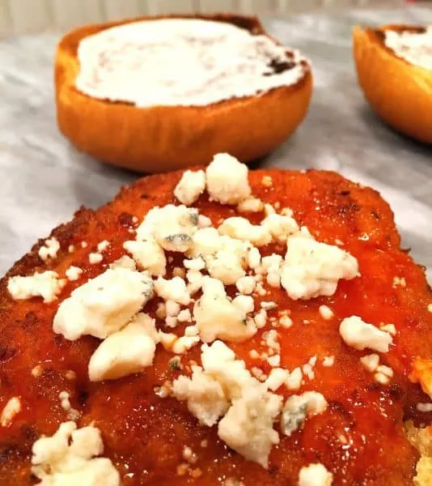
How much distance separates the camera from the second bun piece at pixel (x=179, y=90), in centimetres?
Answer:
39.5 centimetres
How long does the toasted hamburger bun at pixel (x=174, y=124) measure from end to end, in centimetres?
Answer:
9.4 centimetres
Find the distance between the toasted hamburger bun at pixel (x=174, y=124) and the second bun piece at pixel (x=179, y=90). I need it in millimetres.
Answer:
20 millimetres
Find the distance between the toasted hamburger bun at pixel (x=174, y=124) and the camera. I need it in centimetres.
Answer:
38.2 centimetres
